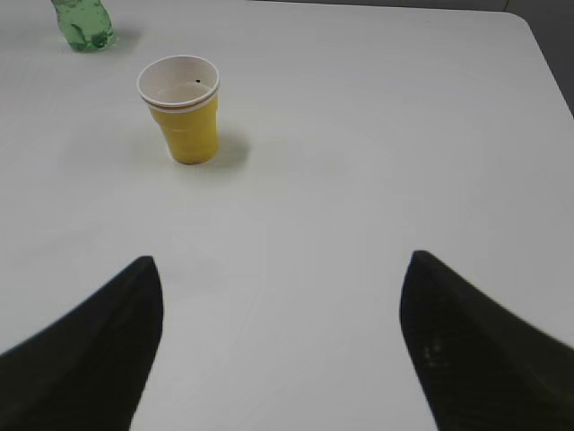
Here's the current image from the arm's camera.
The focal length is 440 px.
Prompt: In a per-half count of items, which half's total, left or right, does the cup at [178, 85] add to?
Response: left

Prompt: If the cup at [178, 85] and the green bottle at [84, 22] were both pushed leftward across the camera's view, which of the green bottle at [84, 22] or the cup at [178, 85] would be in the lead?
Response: the green bottle

